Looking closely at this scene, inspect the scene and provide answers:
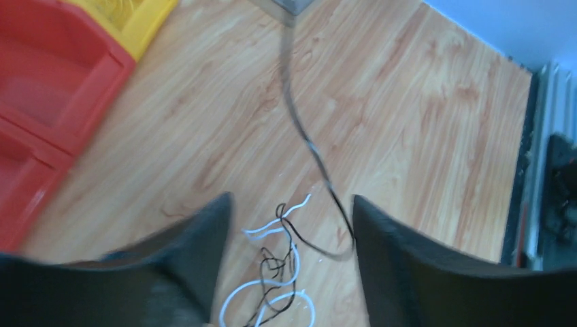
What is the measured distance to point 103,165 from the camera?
29.3cm

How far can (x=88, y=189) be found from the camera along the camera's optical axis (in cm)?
28.1

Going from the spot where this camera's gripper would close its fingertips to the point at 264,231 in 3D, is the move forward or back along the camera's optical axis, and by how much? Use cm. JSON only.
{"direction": "forward", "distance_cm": 16.2}

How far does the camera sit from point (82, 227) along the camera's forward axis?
0.27m

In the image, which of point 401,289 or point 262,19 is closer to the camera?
point 401,289

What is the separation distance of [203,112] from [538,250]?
483 mm

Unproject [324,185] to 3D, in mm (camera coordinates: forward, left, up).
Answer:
(352, -36, -23)

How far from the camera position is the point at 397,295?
0.09 meters

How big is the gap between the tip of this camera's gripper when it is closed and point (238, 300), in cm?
17.7

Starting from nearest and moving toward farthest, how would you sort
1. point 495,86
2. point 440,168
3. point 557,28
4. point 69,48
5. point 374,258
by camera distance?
point 374,258 → point 69,48 → point 440,168 → point 495,86 → point 557,28

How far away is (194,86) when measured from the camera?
0.36m

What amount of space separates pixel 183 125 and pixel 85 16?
13.1 cm

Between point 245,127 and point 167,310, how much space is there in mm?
295

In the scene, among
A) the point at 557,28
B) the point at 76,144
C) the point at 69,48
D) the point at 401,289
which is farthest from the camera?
the point at 557,28

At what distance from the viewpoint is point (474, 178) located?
1.390 feet

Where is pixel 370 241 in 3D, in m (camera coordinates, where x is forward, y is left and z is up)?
(0.112, -0.029, -0.029)

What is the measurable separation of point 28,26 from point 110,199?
0.625 feet

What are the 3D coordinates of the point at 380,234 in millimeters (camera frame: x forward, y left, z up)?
(100, -30, -23)

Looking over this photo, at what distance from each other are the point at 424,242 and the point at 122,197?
0.29 m

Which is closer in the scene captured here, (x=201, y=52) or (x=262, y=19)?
(x=201, y=52)

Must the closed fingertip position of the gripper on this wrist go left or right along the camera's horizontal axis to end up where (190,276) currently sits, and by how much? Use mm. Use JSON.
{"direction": "left", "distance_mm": 29}

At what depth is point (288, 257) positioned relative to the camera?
1.007 ft

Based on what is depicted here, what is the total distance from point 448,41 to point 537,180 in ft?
0.94

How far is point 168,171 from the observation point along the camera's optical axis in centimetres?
30.8

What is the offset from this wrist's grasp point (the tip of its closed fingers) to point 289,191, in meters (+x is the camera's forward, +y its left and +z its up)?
(0.187, 0.004, -0.011)

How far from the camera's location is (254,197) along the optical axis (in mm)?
323

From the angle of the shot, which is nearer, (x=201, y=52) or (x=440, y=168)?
(x=201, y=52)
